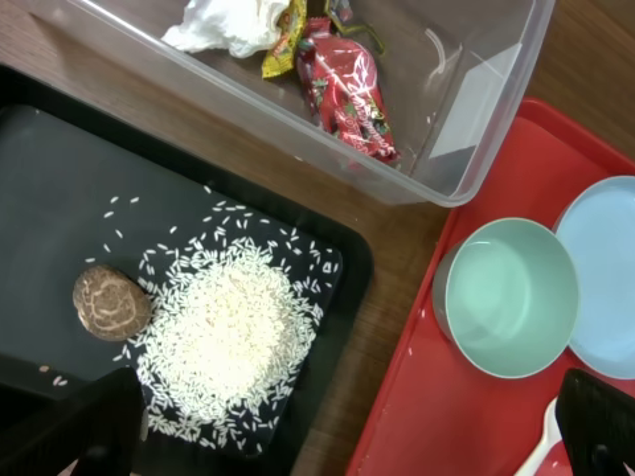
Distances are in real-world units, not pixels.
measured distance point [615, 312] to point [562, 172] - 5.6 inches
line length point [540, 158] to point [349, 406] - 10.7 inches
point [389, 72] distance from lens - 13.6 inches
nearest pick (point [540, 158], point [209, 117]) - Point [209, 117]
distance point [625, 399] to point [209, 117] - 11.8 inches
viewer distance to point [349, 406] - 12.9 inches
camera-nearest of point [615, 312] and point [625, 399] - Point [625, 399]
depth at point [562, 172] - 14.8 inches
